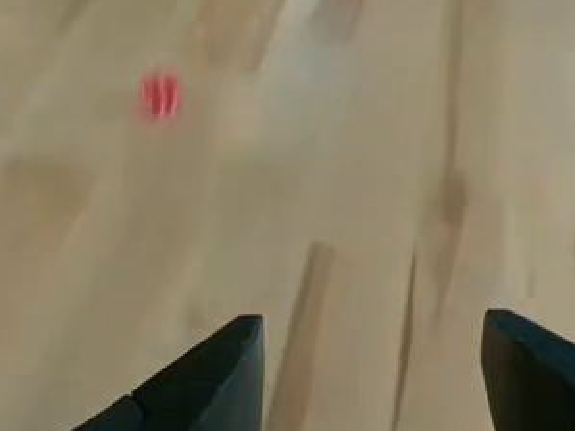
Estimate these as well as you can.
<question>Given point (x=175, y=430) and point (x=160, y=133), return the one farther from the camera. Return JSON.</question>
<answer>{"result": "point (x=160, y=133)"}</answer>
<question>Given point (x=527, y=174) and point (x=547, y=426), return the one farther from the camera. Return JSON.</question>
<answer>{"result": "point (x=527, y=174)"}</answer>
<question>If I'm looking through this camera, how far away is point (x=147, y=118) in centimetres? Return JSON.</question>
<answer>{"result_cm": 27.4}</answer>
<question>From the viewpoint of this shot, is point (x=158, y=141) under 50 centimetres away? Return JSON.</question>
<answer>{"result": true}</answer>
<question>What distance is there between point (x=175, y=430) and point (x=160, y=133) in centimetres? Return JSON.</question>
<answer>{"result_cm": 21.6}</answer>
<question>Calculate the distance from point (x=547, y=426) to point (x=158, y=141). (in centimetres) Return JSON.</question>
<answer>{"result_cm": 21.6}</answer>
